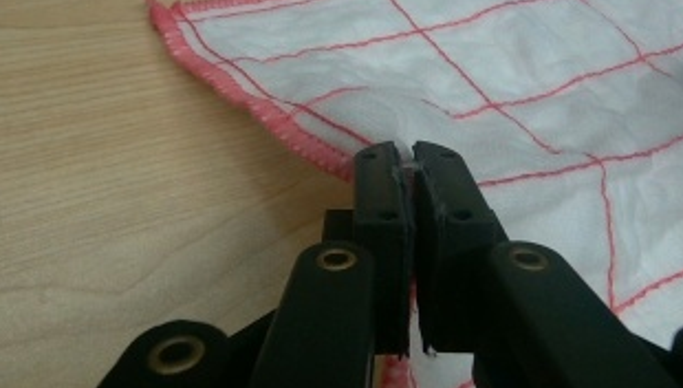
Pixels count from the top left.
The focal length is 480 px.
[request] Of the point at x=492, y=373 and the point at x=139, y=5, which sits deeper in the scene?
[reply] the point at x=139, y=5
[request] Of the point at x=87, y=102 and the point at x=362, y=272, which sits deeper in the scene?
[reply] the point at x=87, y=102
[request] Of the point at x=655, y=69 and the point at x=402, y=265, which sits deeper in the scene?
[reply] the point at x=655, y=69
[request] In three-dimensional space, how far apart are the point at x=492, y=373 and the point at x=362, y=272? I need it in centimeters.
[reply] 2.6 cm
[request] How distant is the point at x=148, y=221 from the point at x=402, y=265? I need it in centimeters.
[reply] 9.4 cm
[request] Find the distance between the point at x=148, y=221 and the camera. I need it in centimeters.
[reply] 14.5 cm
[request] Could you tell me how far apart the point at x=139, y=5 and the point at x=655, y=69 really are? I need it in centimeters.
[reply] 22.3 cm
